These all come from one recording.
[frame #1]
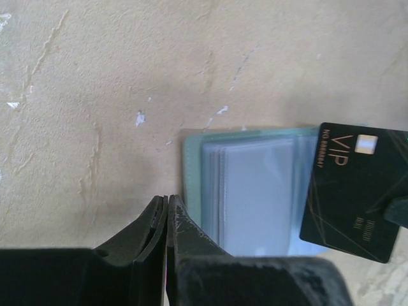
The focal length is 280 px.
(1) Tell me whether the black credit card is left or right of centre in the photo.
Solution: right
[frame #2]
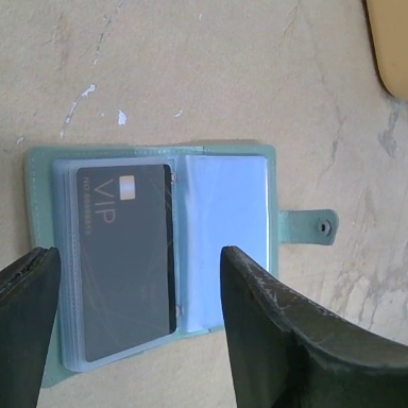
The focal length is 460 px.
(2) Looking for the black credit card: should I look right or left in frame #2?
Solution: left
